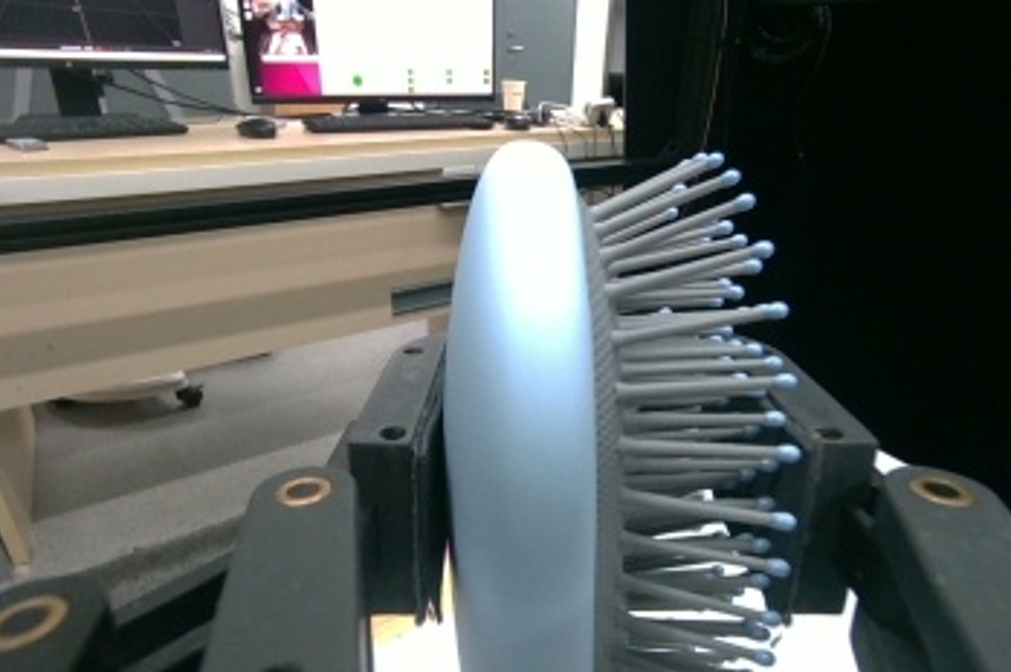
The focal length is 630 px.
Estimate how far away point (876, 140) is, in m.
1.168
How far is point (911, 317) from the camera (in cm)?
118.3
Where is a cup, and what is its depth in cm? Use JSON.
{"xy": [517, 91], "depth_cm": 190.3}
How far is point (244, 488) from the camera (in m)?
1.419
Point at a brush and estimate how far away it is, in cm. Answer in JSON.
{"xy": [603, 572], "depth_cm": 7.4}
